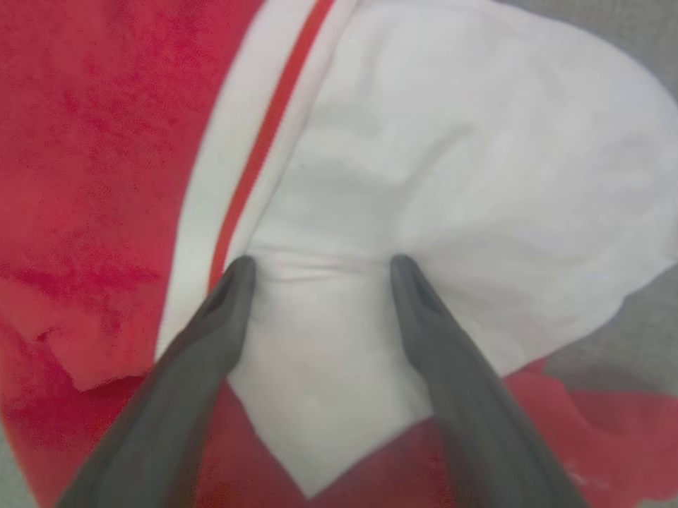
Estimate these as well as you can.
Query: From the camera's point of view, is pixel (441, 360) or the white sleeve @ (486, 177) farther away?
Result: The white sleeve @ (486, 177)
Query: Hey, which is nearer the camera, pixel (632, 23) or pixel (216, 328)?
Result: Pixel (216, 328)
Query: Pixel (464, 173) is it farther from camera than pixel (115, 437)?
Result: Yes
